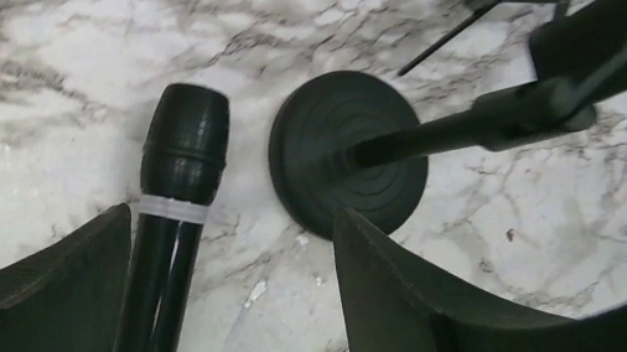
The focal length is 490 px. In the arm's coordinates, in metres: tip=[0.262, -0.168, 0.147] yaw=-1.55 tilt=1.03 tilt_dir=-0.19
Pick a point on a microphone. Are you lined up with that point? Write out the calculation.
Microphone: pixel (172, 226)
Where the gripper would land, going straight down: (173, 216)
Gap right in the image ≈ 0.000 m
Gap up in the image ≈ -0.005 m
Image right, in the arm's axes = (cos(yaw), sin(yaw)) = (cos(-1.55), sin(-1.55)) = (0.021, -1.000)
Image up, in the arm's axes = (-sin(yaw), cos(yaw)) = (1.000, 0.021)
Move = gap right × image right + gap up × image up = 0.000 × (0.021, -1.000) + (-0.005) × (1.000, 0.021) = (-0.005, 0.000) m
Target = tip + move = (0.262, -0.168) + (-0.005, 0.000) = (0.257, -0.168) m
Distance to move = √((-0.005)² + 0.000²) = 0.005 m
Lined up (within 0.02 m)? 0.005 < 0.02, so yes
